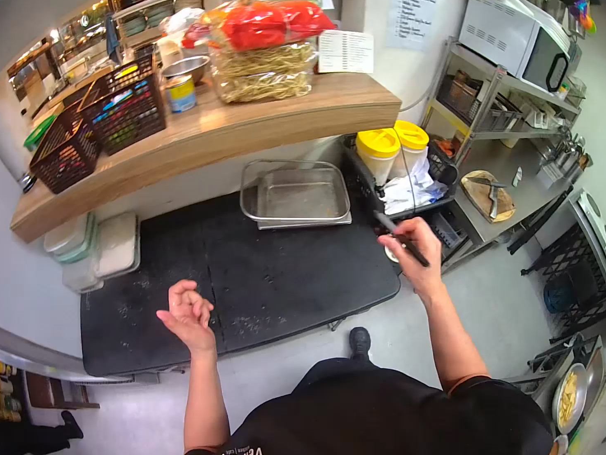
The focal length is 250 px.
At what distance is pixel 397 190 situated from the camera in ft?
3.349

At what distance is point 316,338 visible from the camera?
1373mm

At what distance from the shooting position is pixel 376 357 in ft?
4.261

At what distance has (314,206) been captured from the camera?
97.3cm

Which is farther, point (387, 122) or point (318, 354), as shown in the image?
point (318, 354)

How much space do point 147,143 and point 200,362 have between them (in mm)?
470

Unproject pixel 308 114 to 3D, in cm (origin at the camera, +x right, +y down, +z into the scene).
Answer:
(1.5, -27.6, 57.7)

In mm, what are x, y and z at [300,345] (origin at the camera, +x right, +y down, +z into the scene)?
(-12, 678, 1354)

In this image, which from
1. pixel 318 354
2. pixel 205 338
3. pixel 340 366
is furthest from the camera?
pixel 318 354

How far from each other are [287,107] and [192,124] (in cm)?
22.7

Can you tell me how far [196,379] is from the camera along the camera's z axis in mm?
327

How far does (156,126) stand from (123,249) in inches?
20.65

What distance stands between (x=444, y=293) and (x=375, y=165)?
0.653 metres

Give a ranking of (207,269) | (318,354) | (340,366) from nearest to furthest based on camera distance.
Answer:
(340,366), (207,269), (318,354)

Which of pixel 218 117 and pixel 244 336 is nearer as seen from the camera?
pixel 218 117

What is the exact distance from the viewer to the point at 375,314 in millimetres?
1368

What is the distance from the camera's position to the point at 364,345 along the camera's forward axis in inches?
51.84

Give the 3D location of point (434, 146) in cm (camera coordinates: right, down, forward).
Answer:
(59.4, -37.1, 99.3)

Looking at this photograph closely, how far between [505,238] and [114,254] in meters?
2.606

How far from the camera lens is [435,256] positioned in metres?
0.335

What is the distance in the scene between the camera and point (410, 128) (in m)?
0.936

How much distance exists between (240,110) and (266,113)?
0.063 metres

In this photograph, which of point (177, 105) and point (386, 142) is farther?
point (386, 142)
